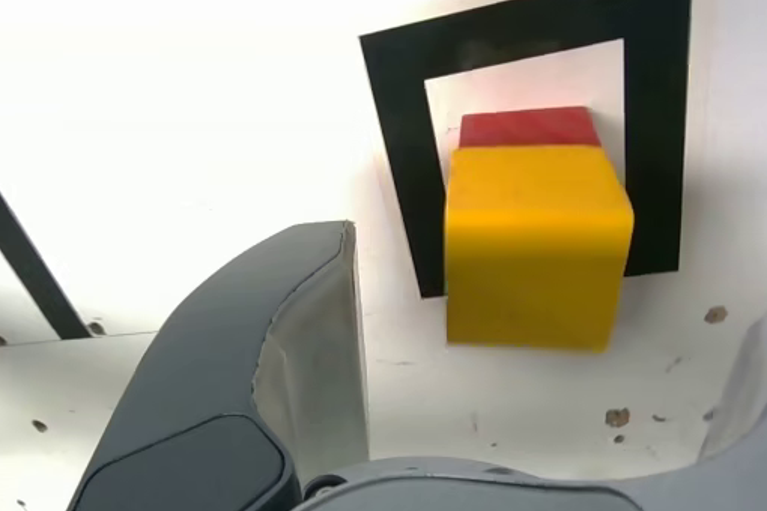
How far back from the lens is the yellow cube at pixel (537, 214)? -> 128 mm
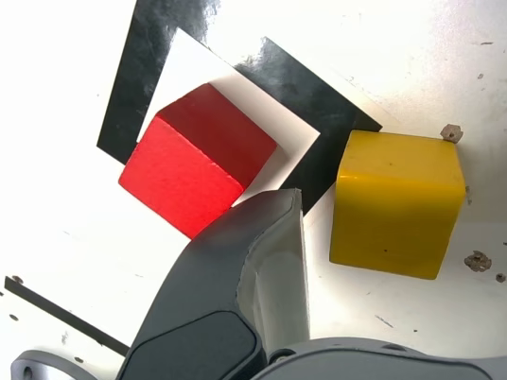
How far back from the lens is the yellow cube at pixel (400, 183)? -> 117 mm
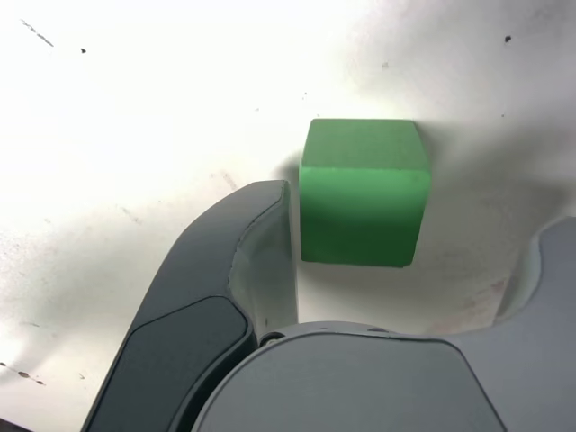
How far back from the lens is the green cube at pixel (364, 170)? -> 104 mm
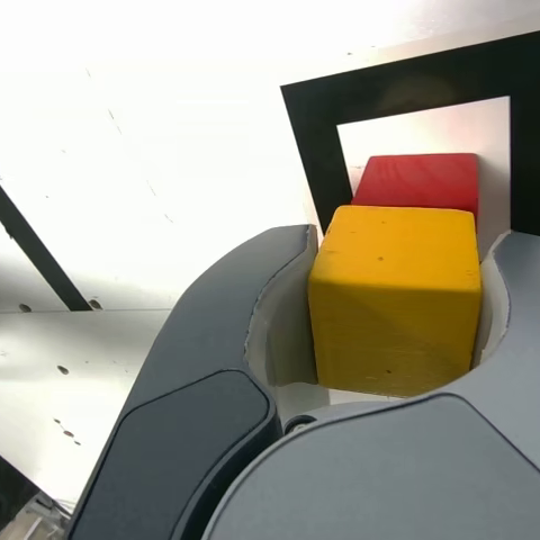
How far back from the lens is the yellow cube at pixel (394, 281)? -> 99 mm
